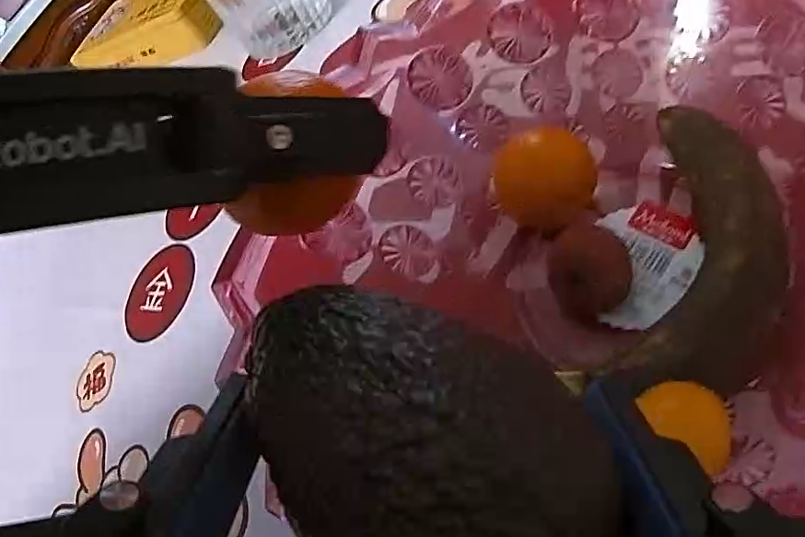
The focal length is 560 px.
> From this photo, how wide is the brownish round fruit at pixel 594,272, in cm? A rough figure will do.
Around 3 cm across.
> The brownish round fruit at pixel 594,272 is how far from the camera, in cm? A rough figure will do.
It's about 19 cm away.
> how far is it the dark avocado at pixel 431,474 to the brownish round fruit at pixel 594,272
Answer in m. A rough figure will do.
Straight line: 0.13 m.
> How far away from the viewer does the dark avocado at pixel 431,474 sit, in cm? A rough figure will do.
That's 7 cm.
